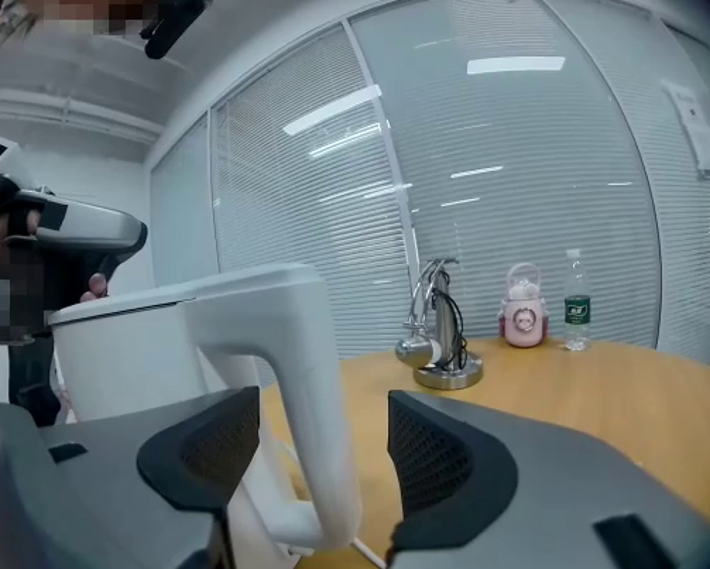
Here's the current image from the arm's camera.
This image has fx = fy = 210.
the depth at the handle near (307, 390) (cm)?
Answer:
7.7 cm
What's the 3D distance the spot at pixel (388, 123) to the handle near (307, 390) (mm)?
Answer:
955 mm
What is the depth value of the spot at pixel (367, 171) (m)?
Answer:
0.790 m
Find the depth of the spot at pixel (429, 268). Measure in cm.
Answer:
42.6 cm
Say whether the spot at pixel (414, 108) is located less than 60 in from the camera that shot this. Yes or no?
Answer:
yes
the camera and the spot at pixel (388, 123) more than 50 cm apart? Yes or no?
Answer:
yes
